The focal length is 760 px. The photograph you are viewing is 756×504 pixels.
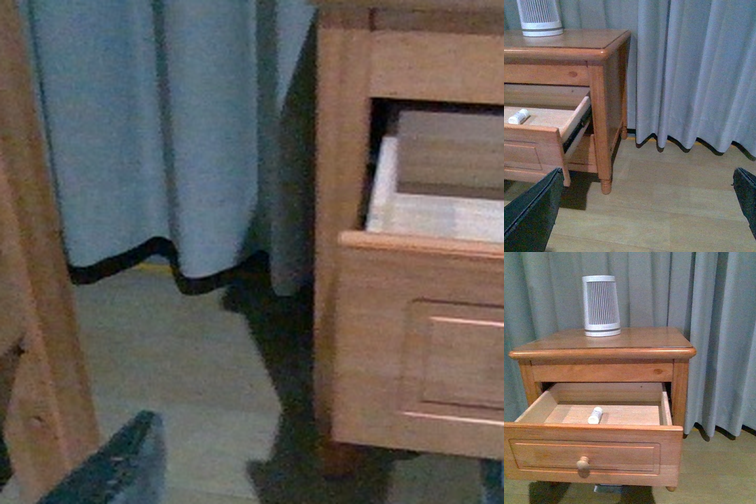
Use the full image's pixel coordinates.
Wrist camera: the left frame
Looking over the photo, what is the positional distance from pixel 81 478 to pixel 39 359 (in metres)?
0.500

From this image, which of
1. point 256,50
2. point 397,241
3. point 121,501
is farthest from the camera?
point 256,50

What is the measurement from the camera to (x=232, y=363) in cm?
93.3

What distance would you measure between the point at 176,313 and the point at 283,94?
33.7 cm

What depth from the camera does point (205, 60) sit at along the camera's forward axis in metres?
0.904

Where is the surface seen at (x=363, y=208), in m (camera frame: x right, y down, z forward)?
(0.087, -0.033, 0.586)

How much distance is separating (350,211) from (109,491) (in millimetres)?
510

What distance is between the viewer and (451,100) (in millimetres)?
524

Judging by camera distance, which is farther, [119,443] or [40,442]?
[40,442]

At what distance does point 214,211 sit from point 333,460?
39.1 cm

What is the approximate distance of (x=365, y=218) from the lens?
0.591m

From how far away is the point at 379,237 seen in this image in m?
0.384

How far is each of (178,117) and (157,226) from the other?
0.712 feet

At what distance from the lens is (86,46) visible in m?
0.928

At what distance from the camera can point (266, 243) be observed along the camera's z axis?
1068 millimetres

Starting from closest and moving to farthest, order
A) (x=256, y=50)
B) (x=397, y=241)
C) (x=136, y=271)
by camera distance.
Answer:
1. (x=397, y=241)
2. (x=256, y=50)
3. (x=136, y=271)

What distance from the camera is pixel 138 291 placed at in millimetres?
1091

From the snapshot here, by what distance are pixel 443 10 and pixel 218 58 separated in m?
0.456

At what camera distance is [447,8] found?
0.488m

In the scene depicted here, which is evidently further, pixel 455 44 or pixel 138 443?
pixel 455 44

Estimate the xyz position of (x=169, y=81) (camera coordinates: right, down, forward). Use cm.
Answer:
(-9.7, -20.2, 92.7)

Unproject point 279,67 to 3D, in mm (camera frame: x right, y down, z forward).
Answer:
(33, -208, 873)

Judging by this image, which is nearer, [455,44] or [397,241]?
[397,241]
